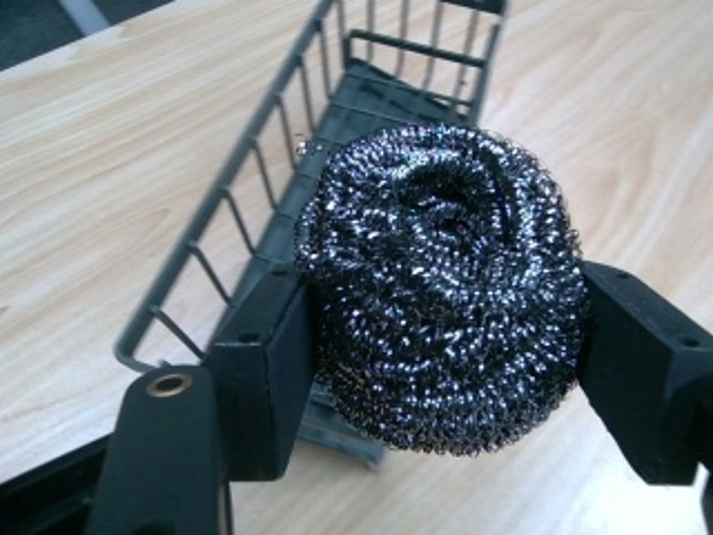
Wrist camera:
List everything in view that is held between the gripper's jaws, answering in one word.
Scourer
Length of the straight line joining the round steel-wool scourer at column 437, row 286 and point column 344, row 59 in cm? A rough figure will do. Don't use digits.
Twenty-six centimetres.
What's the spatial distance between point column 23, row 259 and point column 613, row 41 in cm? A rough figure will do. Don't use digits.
Forty-five centimetres.
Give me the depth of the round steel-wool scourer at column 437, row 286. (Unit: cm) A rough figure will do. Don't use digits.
Eight centimetres.
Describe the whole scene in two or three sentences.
A black gripper holds a shiny, curly metal scourer between its two jaws. Behind it, a dark wire-sided basket sits on a light wood-grain surface.
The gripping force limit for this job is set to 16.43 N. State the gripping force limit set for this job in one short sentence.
The gripping force limit is 16.43 N.
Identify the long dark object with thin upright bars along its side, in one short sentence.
It is a wire-sided basket.
